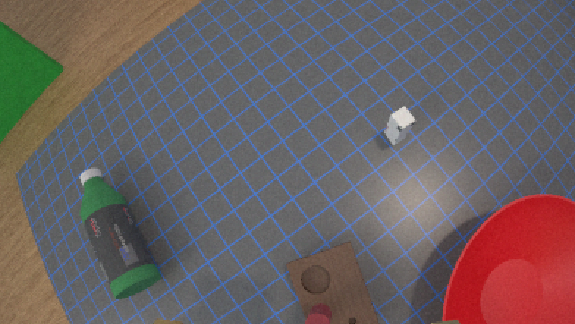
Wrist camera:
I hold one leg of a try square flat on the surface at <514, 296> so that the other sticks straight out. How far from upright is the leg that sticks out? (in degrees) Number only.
0
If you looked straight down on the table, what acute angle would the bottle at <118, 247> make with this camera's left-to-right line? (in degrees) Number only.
57
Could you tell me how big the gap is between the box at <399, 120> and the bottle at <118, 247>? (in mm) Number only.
300
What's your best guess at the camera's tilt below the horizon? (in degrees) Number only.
74
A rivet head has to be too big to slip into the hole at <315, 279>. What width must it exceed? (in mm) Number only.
29
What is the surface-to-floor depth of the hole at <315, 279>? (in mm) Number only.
11
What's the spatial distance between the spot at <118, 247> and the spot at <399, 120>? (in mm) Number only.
323
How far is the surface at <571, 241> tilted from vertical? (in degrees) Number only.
45
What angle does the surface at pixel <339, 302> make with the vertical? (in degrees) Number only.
90
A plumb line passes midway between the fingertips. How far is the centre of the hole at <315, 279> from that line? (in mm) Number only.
16
